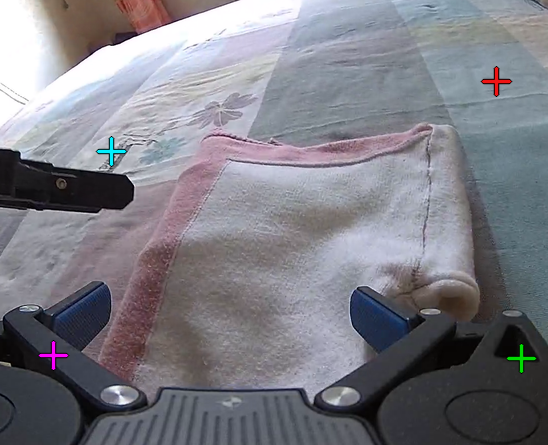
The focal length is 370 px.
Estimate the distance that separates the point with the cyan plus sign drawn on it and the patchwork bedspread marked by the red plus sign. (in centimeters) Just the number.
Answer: 58.1
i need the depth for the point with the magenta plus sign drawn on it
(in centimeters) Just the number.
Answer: 6.7
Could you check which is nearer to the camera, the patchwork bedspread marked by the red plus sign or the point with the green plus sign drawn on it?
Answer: point with the green plus sign drawn on it
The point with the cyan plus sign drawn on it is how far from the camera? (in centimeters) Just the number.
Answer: 56.4
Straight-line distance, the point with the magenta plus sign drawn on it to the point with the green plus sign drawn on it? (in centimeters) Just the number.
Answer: 11.1
